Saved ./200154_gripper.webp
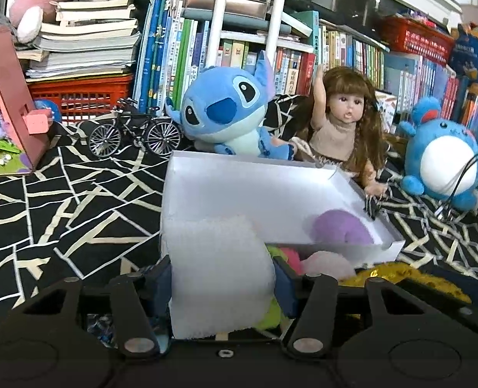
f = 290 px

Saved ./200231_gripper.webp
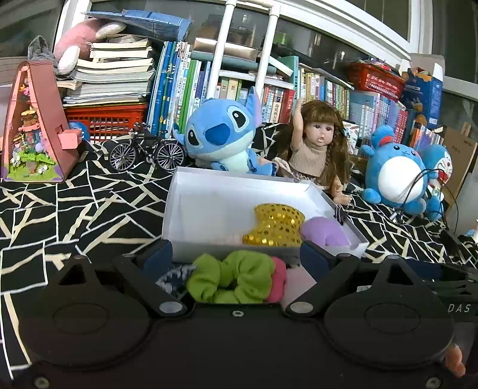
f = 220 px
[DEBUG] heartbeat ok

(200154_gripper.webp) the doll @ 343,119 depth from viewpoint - 0.50 meters
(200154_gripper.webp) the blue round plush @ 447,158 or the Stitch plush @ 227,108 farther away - the blue round plush
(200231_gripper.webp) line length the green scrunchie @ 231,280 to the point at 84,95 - 0.49 meters
